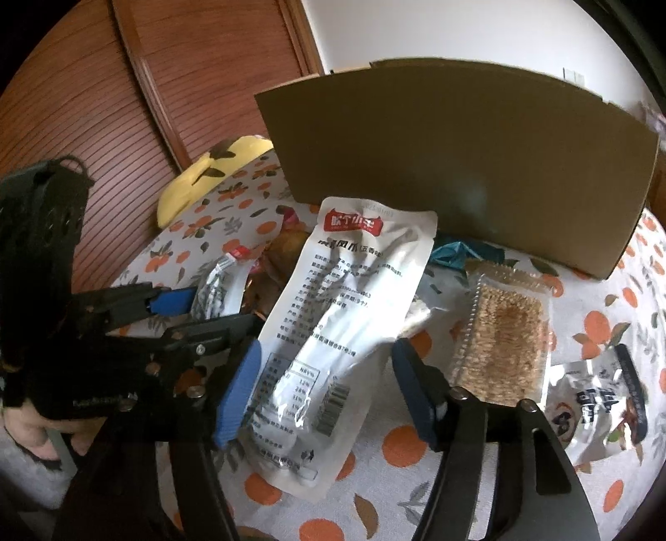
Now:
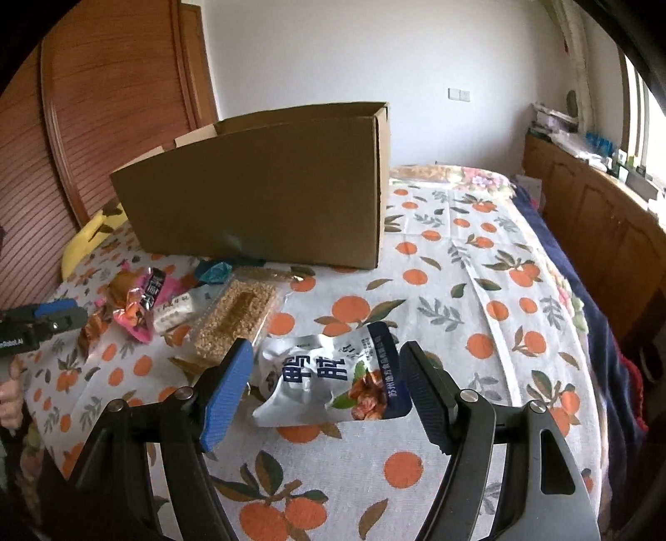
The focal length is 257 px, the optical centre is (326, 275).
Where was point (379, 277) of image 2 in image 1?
[609, 292]
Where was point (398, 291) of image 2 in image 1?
[625, 312]
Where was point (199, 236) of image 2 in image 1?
[411, 194]
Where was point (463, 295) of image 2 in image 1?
[657, 325]
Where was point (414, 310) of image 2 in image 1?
[635, 336]
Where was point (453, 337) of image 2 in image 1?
[653, 369]
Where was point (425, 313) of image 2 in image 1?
[641, 341]
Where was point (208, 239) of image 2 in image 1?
[426, 200]
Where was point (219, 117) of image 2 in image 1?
[326, 72]
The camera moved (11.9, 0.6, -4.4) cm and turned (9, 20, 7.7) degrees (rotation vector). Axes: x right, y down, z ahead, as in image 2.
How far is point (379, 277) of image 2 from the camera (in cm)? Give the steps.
Same point in image 1: (609, 292)
Lens distortion: too large to triangulate
Depth ≈ 20.4 cm
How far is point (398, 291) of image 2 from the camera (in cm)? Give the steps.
Same point in image 1: (625, 312)
Lens distortion: too large to triangulate
Depth ≈ 19.0 cm
